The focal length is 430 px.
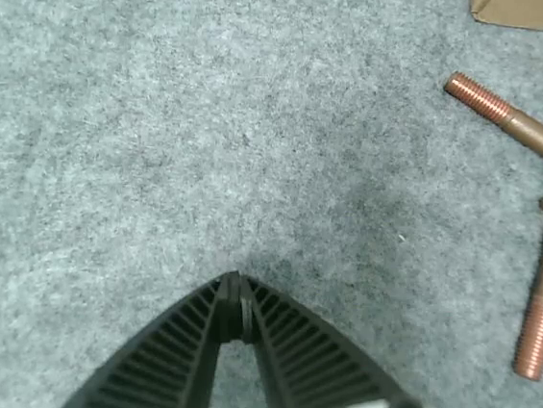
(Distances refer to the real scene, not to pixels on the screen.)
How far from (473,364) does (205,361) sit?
0.109 m

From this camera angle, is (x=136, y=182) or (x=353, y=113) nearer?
(x=136, y=182)

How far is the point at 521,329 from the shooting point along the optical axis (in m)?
0.163

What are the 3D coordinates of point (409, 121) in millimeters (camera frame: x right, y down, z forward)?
(56, -33, 179)

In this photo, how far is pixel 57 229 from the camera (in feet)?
0.481

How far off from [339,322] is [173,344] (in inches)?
2.93

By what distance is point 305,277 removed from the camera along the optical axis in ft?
0.509

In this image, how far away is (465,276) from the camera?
16.5 cm

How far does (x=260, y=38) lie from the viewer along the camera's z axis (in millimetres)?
178

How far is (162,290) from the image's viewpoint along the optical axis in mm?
146

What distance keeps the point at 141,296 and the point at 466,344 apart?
0.383 feet

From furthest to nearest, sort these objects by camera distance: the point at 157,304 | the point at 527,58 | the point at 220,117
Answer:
1. the point at 527,58
2. the point at 220,117
3. the point at 157,304

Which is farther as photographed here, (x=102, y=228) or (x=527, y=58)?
(x=527, y=58)

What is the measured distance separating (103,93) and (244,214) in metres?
0.069

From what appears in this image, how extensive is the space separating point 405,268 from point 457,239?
2.5 centimetres

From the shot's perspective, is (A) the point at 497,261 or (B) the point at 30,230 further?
(A) the point at 497,261

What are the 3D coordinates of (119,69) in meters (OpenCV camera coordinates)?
(-0.057, -0.051, 0.165)

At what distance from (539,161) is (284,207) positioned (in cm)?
11.1

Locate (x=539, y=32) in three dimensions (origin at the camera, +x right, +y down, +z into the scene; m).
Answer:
(0.123, -0.079, 0.202)

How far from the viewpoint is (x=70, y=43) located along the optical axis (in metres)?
0.165

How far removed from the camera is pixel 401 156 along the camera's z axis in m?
0.174

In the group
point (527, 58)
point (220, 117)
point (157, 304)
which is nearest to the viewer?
point (157, 304)

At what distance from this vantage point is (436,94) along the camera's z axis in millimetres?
184
